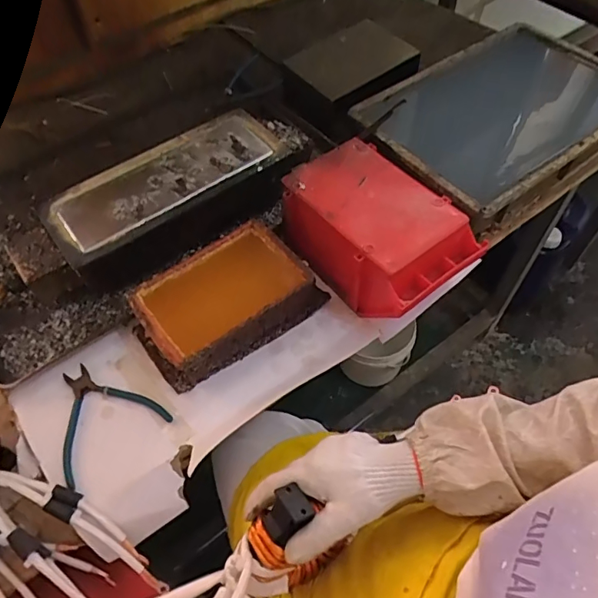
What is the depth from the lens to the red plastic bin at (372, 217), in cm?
64.1
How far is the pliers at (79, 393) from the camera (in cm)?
58.6
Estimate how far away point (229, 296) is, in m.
0.59
